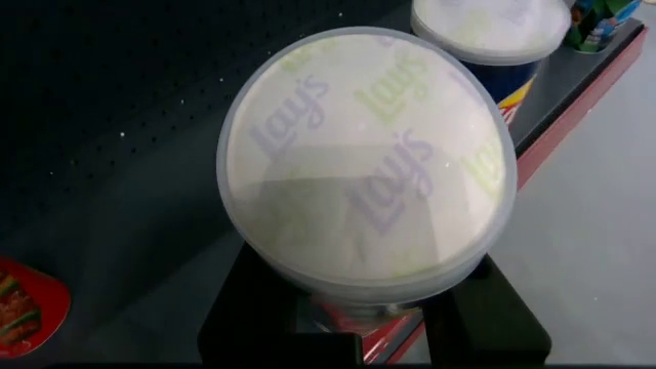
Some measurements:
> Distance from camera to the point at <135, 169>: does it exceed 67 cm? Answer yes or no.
No.
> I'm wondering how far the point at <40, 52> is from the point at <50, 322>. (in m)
Around 0.223 m.
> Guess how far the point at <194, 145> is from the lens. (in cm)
The depth is 40.0 cm.
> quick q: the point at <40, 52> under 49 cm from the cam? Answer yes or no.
Yes.
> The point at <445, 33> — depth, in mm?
About 145 mm from the camera.
